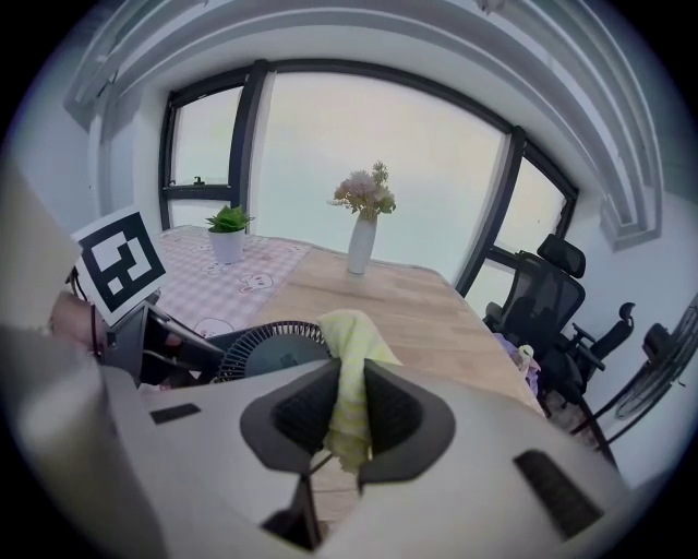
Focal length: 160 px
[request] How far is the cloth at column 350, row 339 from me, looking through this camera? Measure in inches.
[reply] Roughly 4.3in
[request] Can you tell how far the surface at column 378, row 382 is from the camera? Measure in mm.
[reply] Roughly 85mm
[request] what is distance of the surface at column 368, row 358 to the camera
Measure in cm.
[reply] Roughly 10.4cm
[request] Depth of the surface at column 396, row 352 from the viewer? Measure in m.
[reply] Roughly 0.289m
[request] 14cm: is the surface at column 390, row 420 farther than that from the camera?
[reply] No
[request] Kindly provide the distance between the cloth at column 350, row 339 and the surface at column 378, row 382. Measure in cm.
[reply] Roughly 3.4cm
